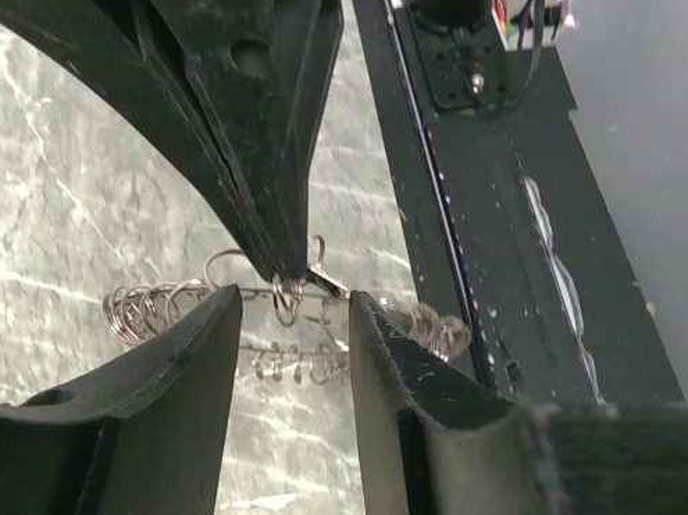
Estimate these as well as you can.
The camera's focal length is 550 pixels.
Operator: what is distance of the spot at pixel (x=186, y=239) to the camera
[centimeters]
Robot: 40.5 cm
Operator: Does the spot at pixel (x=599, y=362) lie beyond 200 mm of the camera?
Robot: yes
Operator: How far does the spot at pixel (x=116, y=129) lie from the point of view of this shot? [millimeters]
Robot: 439 mm
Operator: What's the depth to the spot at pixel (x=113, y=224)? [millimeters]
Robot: 409 mm
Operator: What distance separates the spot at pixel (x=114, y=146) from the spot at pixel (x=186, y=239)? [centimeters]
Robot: 10.8 cm
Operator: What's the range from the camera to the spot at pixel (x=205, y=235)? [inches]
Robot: 16.0 in
